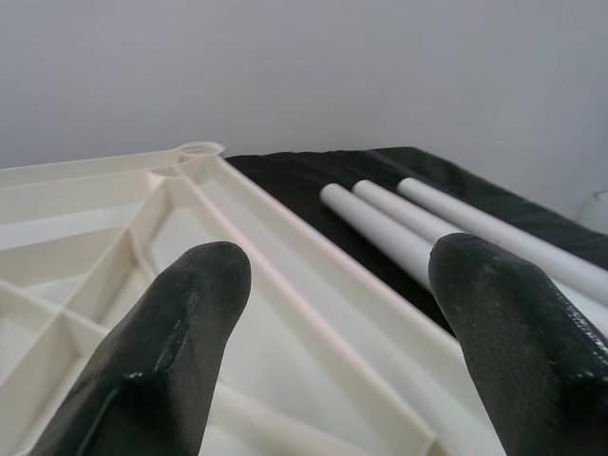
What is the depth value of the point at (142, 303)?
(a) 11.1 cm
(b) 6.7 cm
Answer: b
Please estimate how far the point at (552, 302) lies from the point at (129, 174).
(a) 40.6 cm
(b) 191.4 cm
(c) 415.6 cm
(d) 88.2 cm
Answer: a
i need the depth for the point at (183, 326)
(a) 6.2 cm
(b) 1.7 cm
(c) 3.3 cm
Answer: a
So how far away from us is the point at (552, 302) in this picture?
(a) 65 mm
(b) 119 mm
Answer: a
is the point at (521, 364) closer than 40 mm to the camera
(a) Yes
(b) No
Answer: b
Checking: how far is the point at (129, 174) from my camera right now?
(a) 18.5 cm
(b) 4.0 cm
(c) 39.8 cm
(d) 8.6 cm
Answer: c
